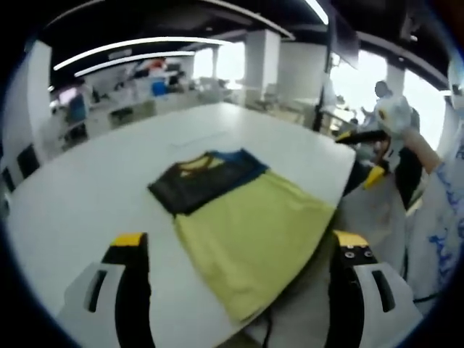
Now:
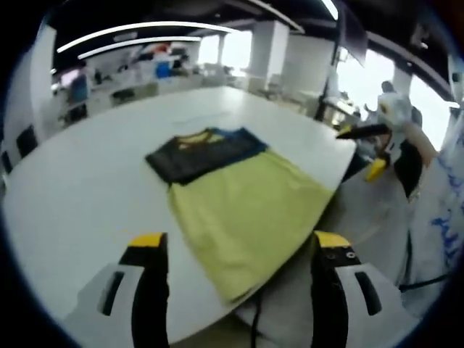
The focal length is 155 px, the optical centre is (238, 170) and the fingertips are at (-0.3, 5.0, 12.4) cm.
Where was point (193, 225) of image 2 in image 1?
[200, 255]
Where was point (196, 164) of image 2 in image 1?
[198, 192]
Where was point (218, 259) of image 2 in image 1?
[226, 286]
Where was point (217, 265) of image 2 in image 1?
[226, 291]
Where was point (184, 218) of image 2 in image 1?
[191, 248]
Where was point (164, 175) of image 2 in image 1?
[167, 205]
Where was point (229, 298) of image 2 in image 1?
[238, 319]
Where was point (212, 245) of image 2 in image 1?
[219, 272]
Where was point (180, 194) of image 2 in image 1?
[185, 225]
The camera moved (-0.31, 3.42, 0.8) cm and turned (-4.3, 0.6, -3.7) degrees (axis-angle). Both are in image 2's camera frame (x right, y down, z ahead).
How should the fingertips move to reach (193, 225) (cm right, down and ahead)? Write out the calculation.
Match in image 1: (200, 255)
Lens distortion: too large to triangulate
Depth by eye ~ 23.7 cm
Right of the camera ~ -7.4 cm
Down from the camera ~ 9.2 cm
Offset = (right, down, depth) - fingertips = (-7.4, 9.2, 23.7) - (-0.3, 5.0, 12.4) = (-7.1, 4.2, 11.3) cm
Is that point where the fingertips would close? no
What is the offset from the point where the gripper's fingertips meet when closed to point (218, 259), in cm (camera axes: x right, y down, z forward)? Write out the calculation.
Match in image 1: (226, 286)
Lens distortion: too large to triangulate
Depth by eye ~ 19.9 cm
Right of the camera ~ -2.9 cm
Down from the camera ~ 13.1 cm
Offset = (right, down, depth) - fingertips = (-2.9, 13.1, 19.9) - (-0.3, 5.0, 12.4) = (-2.6, 8.1, 7.5) cm
Is that point where the fingertips would close? no
